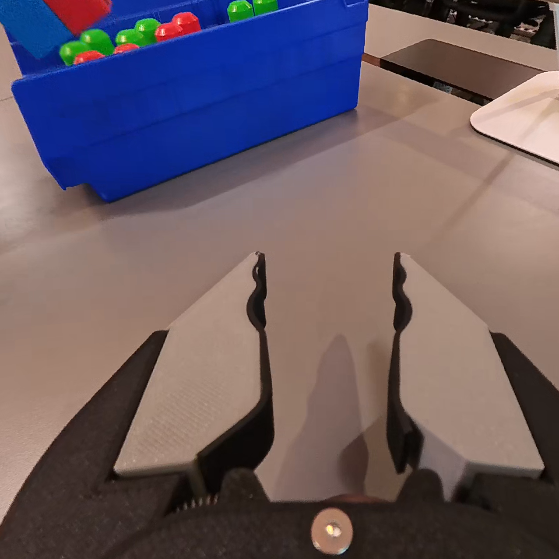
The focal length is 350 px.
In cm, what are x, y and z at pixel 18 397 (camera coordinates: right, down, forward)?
(-14.1, 6.7, 21.8)

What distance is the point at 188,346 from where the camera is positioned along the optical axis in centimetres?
9.1

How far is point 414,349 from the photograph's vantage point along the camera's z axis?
82 mm

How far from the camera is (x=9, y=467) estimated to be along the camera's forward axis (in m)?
0.19

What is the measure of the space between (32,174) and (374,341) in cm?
37.0

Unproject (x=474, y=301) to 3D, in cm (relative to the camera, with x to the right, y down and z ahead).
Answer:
(12.0, 1.4, 19.9)

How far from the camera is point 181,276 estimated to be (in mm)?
258

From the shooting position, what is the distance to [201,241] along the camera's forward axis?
0.28m

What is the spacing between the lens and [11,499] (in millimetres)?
182

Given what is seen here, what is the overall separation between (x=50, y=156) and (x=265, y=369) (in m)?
0.28

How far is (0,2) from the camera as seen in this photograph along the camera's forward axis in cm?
25.9

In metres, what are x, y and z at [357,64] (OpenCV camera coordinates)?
(0.078, -0.206, 0.338)

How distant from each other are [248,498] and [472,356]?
5.7 centimetres

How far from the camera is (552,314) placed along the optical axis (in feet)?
0.60

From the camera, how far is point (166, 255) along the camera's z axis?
0.28 metres
